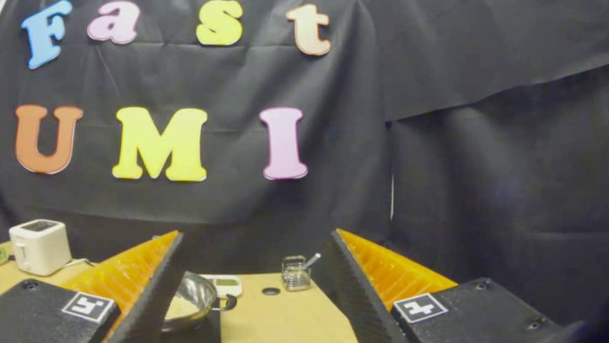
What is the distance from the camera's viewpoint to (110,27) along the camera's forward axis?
2.900 ft

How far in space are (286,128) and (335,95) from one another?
0.273 m

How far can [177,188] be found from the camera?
0.986 m

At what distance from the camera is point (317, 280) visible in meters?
1.097

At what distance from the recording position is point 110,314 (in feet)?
0.213

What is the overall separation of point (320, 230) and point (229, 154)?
0.495 m

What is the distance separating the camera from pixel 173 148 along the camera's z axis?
0.988 m

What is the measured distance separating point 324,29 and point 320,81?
0.326 m

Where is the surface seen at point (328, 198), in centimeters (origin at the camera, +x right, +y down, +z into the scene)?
(10.0, 12.3, 114.4)

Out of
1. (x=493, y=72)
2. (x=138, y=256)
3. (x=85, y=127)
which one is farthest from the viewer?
(x=85, y=127)

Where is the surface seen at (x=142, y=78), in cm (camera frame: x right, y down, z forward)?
(-64.2, -40.4, 94.7)

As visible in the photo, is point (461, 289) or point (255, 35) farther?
point (255, 35)

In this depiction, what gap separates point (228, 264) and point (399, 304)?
105.8cm

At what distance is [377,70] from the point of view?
1.198 metres

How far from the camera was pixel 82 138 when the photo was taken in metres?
0.854

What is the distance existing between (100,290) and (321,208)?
1070mm

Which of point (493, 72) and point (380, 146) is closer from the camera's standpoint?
point (493, 72)

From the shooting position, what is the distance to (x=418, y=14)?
0.908 m

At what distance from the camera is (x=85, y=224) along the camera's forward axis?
847 mm

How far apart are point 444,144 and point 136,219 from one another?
113.6 cm

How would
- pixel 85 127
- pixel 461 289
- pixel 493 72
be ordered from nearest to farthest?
pixel 461 289
pixel 493 72
pixel 85 127

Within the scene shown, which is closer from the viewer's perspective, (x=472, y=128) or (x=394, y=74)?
(x=472, y=128)

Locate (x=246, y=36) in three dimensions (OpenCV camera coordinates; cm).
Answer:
(-24.0, -66.3, 109.4)
